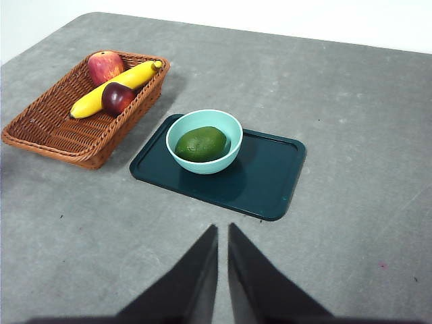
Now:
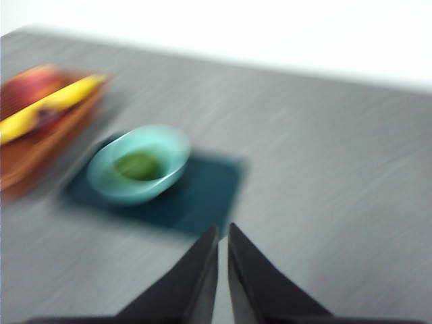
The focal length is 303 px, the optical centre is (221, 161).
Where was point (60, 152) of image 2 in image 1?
[129, 128]
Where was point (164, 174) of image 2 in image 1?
[224, 152]
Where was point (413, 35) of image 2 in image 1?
out of view
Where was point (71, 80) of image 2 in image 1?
[137, 61]
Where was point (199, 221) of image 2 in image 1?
[258, 199]
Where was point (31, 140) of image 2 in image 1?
[103, 117]
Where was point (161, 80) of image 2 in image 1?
[220, 59]
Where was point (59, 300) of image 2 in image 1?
[132, 261]
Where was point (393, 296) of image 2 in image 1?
out of view
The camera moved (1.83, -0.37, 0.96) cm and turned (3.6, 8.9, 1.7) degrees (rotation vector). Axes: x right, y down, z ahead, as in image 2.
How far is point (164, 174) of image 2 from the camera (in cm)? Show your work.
Same point in image 1: (224, 152)
Lens distortion: small
With the camera's turn undone = (224, 152) rotated by (-3.6, -8.9, -1.7) degrees = (177, 172)
Shift in x = 177 - 164 = 13 px
Pixels from centre = 177 - 221 = -44 px
Depth = (focal length * move right - pixels from centre * move ahead) / shift = (303 * 1.83 - (-44) * 0.96) / 13 = (554.49 - (-42.24)) / 13 = 596.73 / 13 = 45.9 cm
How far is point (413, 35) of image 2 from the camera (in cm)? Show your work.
Same point in image 1: out of view, so can't triangulate
Depth: about 66.4 cm
